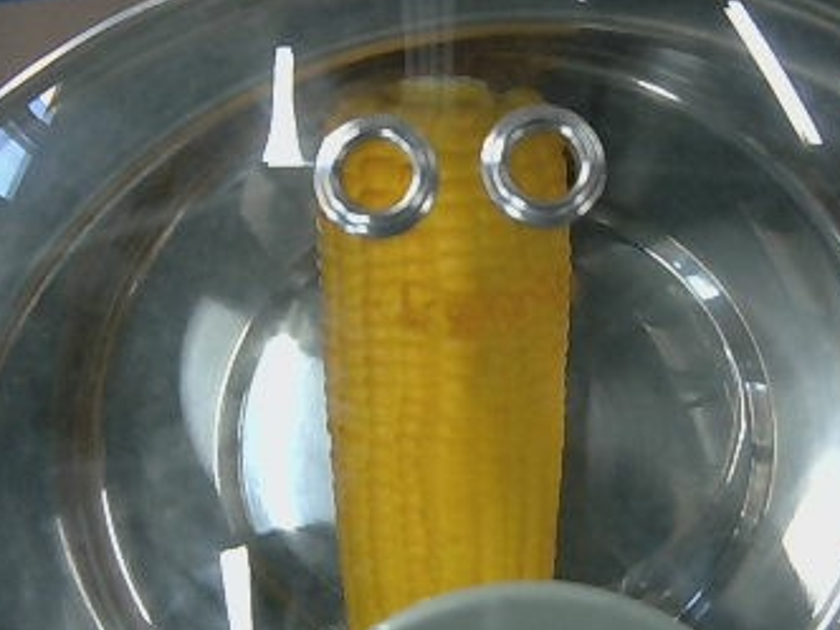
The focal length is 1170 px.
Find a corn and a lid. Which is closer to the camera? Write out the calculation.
Corn: at (444, 444), depth ≈ 22.5 cm
Lid: at (838, 469), depth ≈ 27.2 cm
Depths: 22.5 < 27.2
Answer: corn
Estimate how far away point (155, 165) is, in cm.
20.7
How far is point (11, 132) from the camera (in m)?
0.18
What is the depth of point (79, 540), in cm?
26.5
